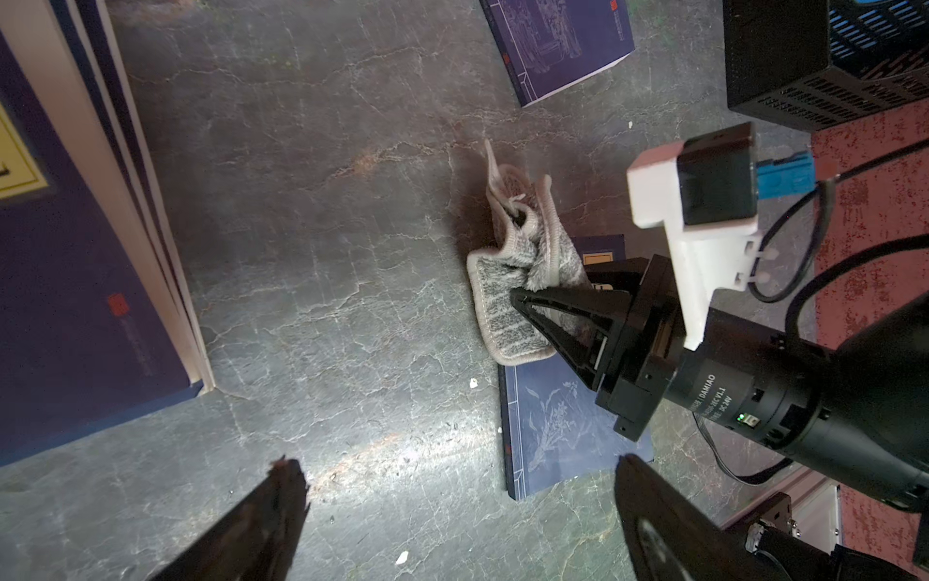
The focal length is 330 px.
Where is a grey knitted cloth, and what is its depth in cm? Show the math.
Position in the image: (533, 261)
Opposite edges: (466, 259), (569, 238)
Size in the image = √((569 - 466)² + (259 - 238)²) = 105 px
Real size ≈ 6.8 cm
Depth = focal length × real size / size in the image = 330 × 6.8 / 105 = 21.4 cm
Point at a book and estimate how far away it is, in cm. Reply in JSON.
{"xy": [562, 41], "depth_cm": 27.5}
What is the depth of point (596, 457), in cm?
28.4
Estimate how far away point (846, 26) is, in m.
0.407
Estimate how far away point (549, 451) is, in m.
0.263
